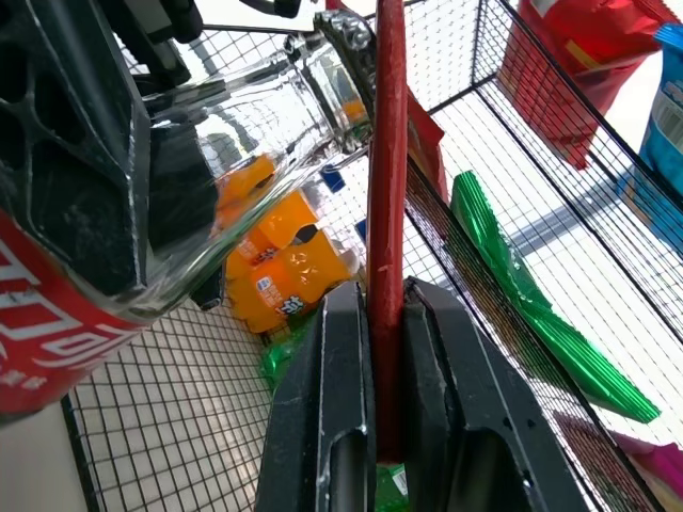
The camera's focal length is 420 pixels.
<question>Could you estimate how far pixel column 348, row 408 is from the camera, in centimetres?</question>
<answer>6.0cm</answer>
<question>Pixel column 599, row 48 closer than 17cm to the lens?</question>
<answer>no</answer>
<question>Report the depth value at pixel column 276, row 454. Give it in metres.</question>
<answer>0.057m</answer>
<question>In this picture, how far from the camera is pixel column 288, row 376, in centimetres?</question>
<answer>6.7cm</answer>
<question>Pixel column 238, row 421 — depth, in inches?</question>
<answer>11.9in</answer>
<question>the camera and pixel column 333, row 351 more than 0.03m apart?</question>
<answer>yes</answer>
